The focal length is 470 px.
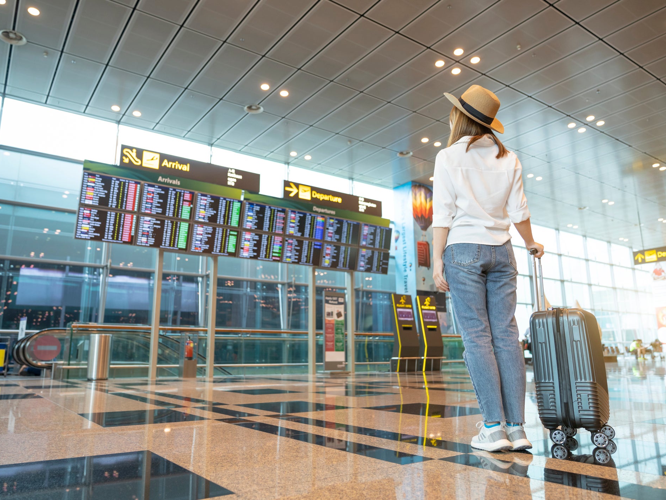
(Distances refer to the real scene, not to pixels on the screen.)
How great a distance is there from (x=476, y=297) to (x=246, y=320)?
1270cm

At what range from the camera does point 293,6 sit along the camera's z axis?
7654 millimetres

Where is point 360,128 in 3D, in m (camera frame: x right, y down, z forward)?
(0.69, -3.08, 12.06)

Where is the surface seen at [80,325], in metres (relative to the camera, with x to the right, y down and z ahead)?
(-4.32, 1.29, 8.11)

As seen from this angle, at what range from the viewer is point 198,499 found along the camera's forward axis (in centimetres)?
127

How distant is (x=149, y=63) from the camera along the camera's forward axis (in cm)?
922

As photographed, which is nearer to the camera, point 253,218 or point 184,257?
point 253,218

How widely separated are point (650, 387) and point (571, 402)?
442 cm

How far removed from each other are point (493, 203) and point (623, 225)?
2232 centimetres

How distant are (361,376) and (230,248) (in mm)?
3532

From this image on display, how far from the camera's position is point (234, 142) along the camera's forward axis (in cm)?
1295

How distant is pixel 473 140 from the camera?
2.20 meters

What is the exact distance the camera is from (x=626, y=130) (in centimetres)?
1197

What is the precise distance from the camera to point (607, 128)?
11873mm

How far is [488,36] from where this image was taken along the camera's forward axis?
8.38 meters

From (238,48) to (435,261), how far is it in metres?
7.88

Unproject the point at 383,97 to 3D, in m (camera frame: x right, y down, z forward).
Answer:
(1.11, -3.38, 10.56)

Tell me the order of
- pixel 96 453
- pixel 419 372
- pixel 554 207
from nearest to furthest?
1. pixel 96 453
2. pixel 419 372
3. pixel 554 207

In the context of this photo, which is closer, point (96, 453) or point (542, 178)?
point (96, 453)

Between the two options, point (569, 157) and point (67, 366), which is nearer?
point (67, 366)

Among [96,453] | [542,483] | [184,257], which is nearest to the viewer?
[542,483]

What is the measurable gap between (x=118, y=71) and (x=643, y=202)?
58.9 feet

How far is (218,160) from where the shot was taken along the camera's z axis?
530 inches
